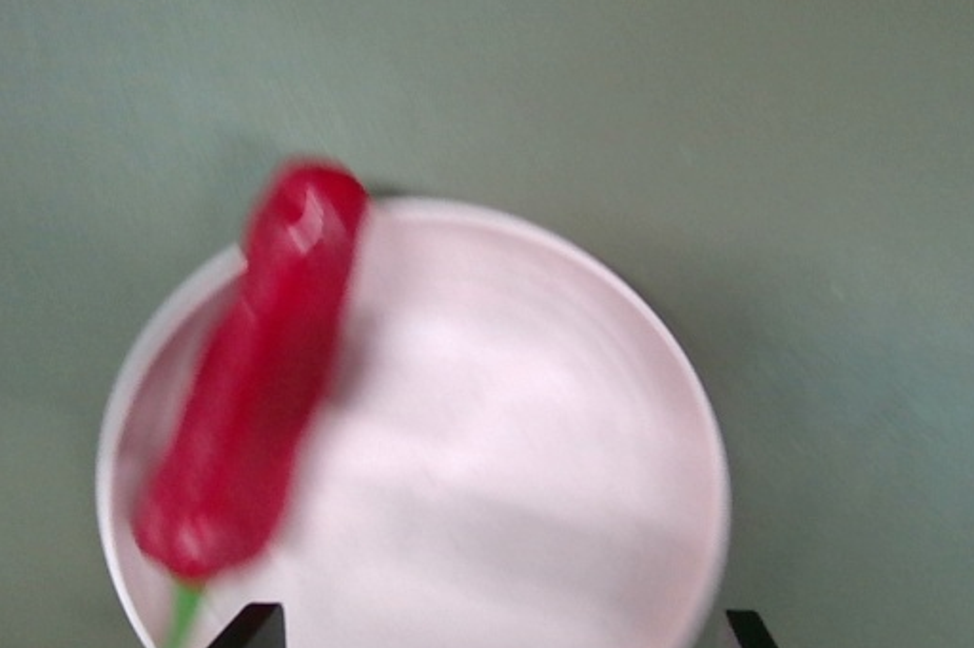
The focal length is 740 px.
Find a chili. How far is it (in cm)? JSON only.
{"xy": [259, 394], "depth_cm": 20.3}
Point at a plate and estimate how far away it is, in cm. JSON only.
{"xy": [506, 517], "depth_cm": 25.7}
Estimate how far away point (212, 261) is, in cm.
23.8
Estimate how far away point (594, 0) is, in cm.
23.2
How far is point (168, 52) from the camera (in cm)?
22.6
